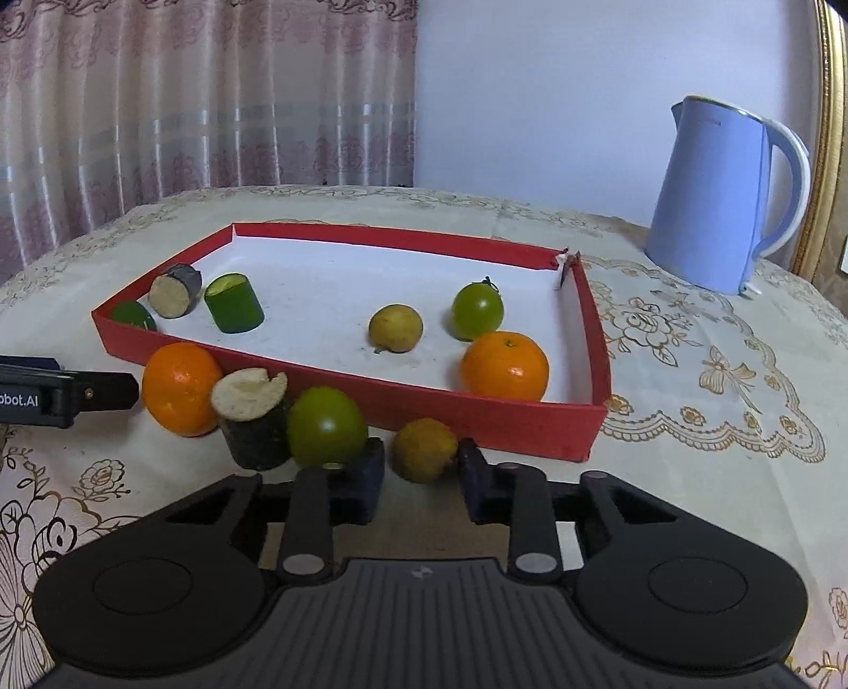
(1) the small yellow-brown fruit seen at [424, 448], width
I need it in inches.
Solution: around 1.1 in
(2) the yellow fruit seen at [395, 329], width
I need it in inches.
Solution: around 1.2 in
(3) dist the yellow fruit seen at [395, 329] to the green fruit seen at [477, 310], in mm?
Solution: around 51 mm
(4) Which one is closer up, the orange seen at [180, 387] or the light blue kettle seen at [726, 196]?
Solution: the orange
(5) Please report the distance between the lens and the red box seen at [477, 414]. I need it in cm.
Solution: around 16.1 cm
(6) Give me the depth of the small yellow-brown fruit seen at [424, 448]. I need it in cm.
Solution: around 15.0 cm
